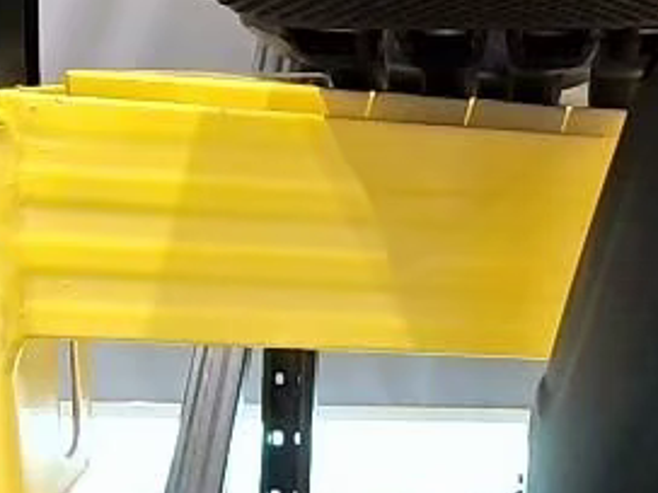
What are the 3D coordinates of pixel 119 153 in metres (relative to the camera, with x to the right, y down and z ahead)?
(-0.040, -0.019, 0.159)

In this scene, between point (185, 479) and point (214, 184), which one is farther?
point (185, 479)

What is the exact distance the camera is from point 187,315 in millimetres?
169

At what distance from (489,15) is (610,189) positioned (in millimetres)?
25

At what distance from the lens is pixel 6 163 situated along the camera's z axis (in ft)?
0.539

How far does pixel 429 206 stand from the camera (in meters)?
0.151

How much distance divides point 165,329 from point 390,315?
0.156 ft

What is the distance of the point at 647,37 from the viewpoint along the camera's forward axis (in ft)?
0.247

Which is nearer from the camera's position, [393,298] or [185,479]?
[393,298]

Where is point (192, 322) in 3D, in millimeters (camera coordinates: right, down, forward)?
(-27, 15, 169)

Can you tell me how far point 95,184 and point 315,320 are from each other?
2.04 inches

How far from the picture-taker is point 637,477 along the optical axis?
0.221 ft

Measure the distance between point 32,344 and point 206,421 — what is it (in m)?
0.260

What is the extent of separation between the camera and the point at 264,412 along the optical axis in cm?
75.7

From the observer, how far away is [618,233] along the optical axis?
0.221 feet

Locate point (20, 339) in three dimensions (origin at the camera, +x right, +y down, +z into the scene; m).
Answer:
(-0.063, 0.019, 0.181)

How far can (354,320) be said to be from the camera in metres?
0.162

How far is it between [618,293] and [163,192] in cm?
11.2

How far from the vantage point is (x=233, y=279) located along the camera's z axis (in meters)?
0.164

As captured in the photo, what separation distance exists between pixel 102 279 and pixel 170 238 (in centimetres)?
1.7
